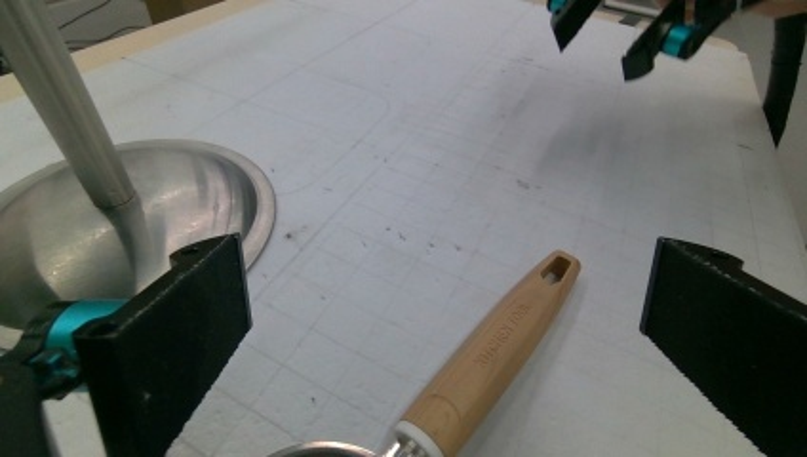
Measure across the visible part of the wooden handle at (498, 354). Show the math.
Real span ≈ 2.2 cm
Opposite edges: (471, 333), (518, 369)
Span in the image = √((518 − 471)² + (369 − 333)²) = 59 px
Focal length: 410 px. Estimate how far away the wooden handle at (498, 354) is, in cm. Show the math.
Depth = focal length × real span ÷ span in the image = 410 × 2.2 ÷ 59 = 15.3 cm
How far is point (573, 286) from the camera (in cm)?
20.9
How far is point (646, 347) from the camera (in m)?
0.188
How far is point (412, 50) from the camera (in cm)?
40.1
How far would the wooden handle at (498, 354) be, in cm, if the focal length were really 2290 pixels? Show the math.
Depth = focal length × real span ÷ span in the image = 2290 × 2.2 ÷ 59 = 85.4 cm
